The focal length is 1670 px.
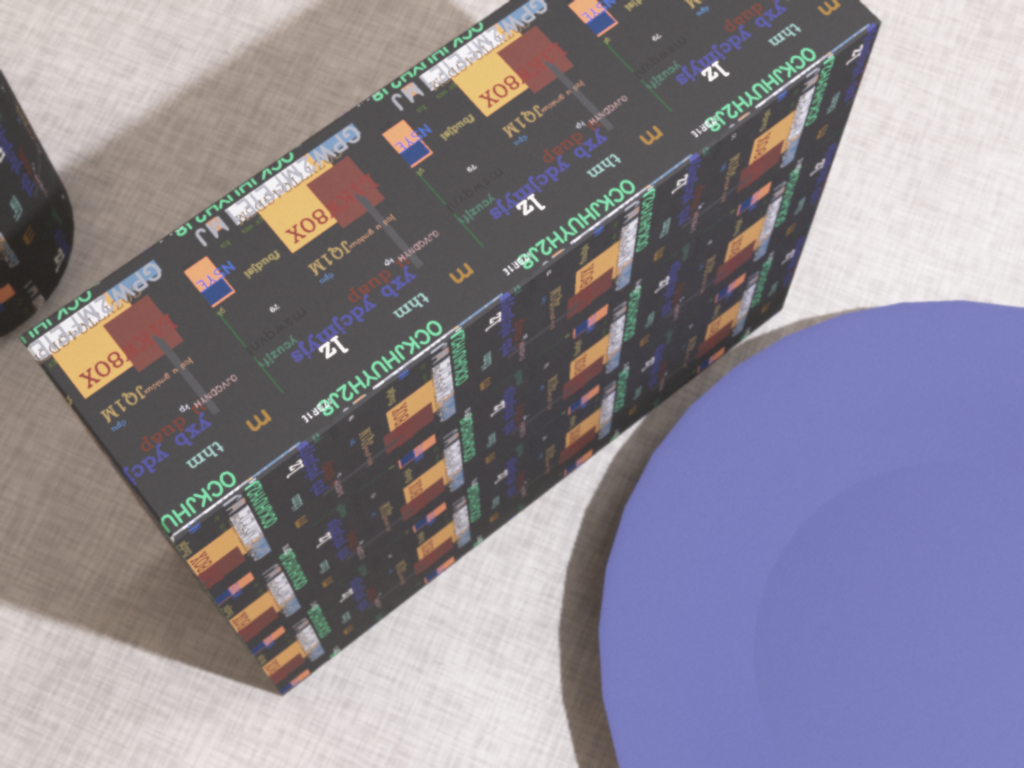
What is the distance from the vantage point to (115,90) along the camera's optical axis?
577mm

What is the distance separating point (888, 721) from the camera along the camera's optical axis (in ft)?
1.61

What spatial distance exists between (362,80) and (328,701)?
0.21 m

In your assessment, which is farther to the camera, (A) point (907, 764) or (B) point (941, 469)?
(B) point (941, 469)

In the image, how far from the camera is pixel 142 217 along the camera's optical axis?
559mm

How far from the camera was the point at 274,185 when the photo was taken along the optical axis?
37.5cm

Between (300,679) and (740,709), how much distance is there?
130 mm

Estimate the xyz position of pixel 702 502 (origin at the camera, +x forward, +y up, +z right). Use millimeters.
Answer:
(505, -36, 57)

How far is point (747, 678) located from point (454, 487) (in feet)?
0.37

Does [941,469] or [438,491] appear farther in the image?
[941,469]

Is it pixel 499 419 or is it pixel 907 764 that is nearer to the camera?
pixel 499 419

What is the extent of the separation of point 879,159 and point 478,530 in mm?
190

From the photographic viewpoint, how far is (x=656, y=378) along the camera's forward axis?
0.50 m

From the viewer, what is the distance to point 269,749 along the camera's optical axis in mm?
494

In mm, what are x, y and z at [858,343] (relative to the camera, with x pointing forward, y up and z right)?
(518, 13, 107)

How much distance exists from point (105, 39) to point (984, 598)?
1.144ft

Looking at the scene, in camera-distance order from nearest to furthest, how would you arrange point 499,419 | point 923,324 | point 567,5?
point 567,5 → point 499,419 → point 923,324

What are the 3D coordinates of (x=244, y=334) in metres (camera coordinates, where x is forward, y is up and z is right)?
(0.362, 0.011, -0.058)

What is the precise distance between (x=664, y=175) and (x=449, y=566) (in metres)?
0.18

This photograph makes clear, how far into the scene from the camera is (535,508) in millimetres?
521

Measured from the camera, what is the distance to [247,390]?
357 millimetres

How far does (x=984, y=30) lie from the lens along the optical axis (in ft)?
1.91

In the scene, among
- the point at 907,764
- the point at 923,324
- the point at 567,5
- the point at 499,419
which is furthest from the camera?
the point at 923,324
